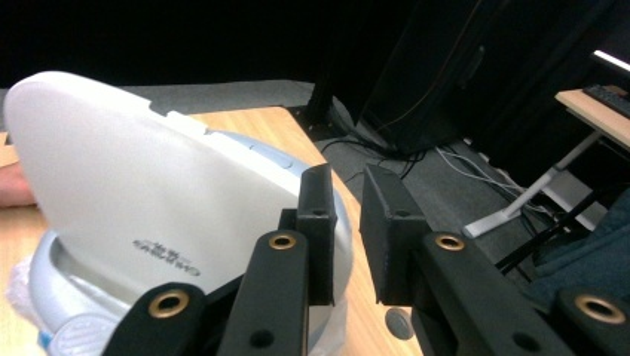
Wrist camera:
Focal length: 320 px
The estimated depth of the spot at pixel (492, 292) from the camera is 2 in.
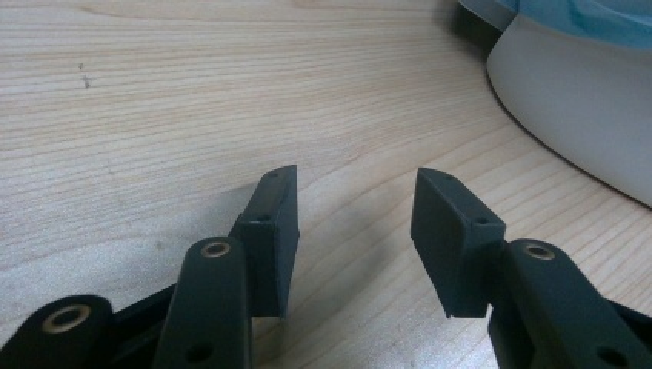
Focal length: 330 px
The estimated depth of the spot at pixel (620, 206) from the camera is 7 in.
